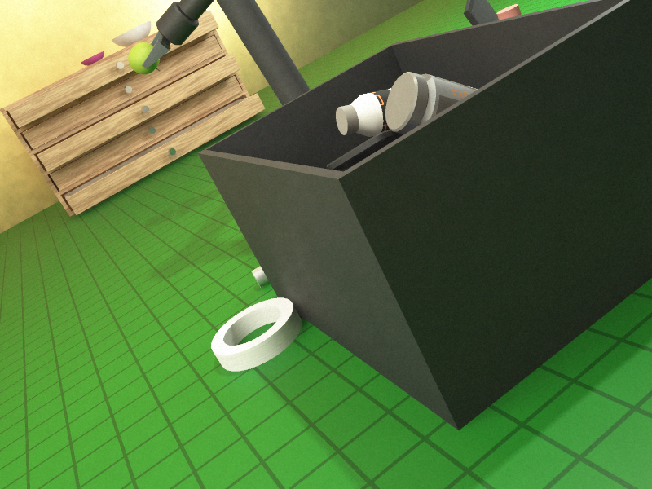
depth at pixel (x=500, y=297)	48.8 centimetres
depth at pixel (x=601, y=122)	50.0 centimetres
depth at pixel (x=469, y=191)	46.0 centimetres
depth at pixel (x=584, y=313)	52.7 centimetres
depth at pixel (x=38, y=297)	145.5 centimetres
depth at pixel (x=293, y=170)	49.0 centimetres
